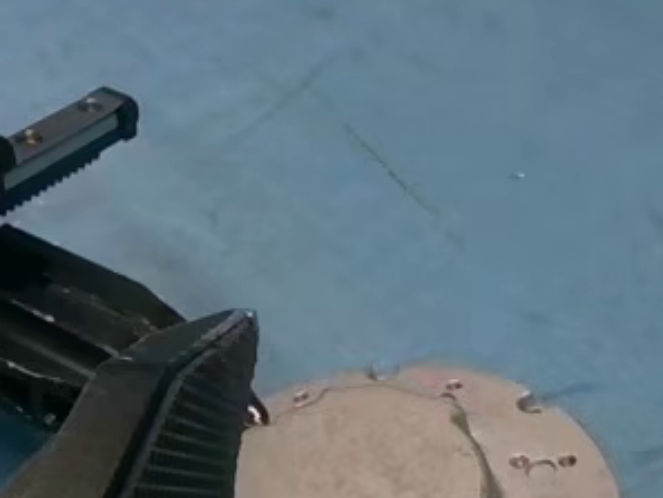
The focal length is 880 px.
**Question:** i need the depth for the spot at pixel (619, 59)
[metres] Round it. Leave out the unit.
**Answer:** 0.32

**Question:** what's the real distance the spot at pixel (436, 90) to the spot at pixel (619, 59)
[metres] Round it. Leave out the unit.
**Answer:** 0.07

**Question:** Quick one: depth of the spot at pixel (554, 54) in metres? Round it. Leave out the unit.
**Answer:** 0.33

**Question:** the depth at the spot at pixel (454, 228) in metres? Round it. Leave out the unit.
**Answer:** 0.26

**Question:** Figure out whether the spot at pixel (217, 251) or the spot at pixel (436, 90) is nearer the camera.
**Answer:** spot at pixel (217, 251)

**Question:** What's the length of the vector from the spot at pixel (454, 228) to the spot at pixel (456, 427) in metres? Round it. Leave out the unit.
**Answer:** 0.12

**Question:** I'd like the distance from the camera to the spot at pixel (456, 427). [metres] Round it. Leave out the unit.
**Answer:** 0.15

**Question:** What's the depth to the spot at pixel (358, 164) in metres? Round it. Leave out the unit.
**Answer:** 0.29

